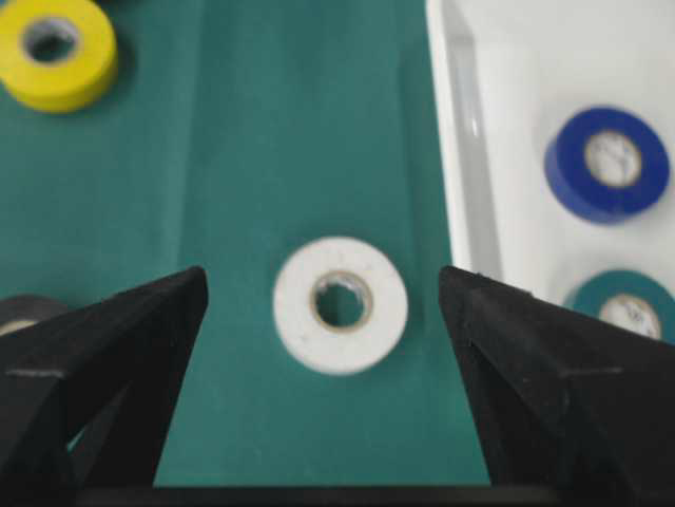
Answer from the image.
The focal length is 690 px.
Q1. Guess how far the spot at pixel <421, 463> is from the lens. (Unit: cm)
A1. 37.4

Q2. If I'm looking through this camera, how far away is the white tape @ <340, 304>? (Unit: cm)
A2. 39.6

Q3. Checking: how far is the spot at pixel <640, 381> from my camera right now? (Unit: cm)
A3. 8.5

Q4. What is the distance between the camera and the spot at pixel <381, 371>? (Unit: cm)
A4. 38.7

